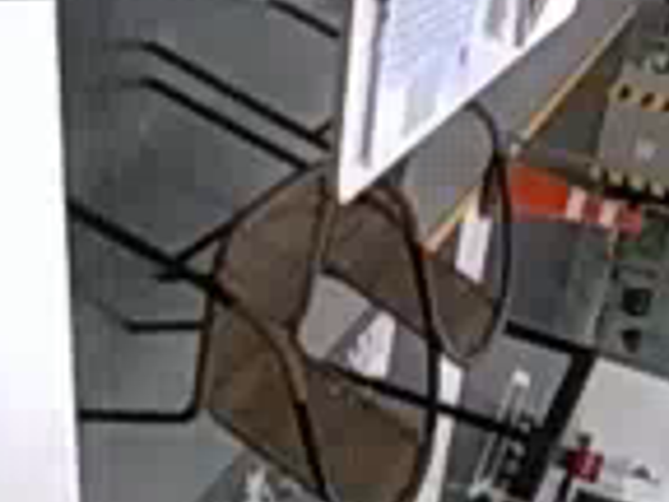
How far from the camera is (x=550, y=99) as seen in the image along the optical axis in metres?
6.24

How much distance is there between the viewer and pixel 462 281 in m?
2.29

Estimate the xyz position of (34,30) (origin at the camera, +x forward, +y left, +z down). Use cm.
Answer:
(54.8, 15.4, -11.5)

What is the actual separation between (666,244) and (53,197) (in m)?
9.66

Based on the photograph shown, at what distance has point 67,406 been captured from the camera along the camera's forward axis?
2.243ft

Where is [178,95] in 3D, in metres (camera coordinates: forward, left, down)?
(2.041, 0.299, -0.305)

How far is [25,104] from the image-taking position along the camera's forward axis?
56.0cm

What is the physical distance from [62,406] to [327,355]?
2862mm

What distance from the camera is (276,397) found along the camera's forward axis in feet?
6.12

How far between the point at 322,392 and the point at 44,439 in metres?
1.27

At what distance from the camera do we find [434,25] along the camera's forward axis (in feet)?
4.23

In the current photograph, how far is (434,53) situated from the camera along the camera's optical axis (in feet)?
4.34

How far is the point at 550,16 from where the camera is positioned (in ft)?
6.28

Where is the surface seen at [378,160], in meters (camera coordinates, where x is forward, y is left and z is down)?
(1.255, -0.058, -0.111)

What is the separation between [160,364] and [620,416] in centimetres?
820.6

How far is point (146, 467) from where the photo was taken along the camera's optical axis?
253.5cm

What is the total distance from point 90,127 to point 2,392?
1.39 m
